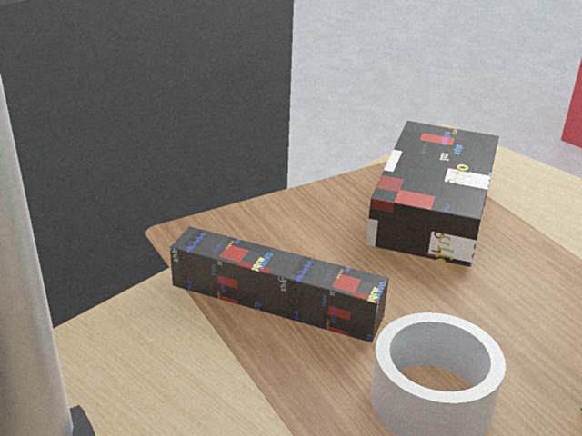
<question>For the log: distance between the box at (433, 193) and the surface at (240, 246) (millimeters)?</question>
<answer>About 202 mm</answer>
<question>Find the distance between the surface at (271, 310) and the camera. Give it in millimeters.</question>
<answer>About 675 mm</answer>
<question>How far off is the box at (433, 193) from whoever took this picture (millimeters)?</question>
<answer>About 751 mm</answer>
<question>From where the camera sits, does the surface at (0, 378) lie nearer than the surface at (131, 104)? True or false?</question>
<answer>True</answer>
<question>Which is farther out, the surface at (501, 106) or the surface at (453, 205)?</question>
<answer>The surface at (501, 106)</answer>
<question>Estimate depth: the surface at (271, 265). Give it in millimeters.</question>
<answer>About 663 mm</answer>
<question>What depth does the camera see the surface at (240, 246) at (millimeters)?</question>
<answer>About 686 mm</answer>
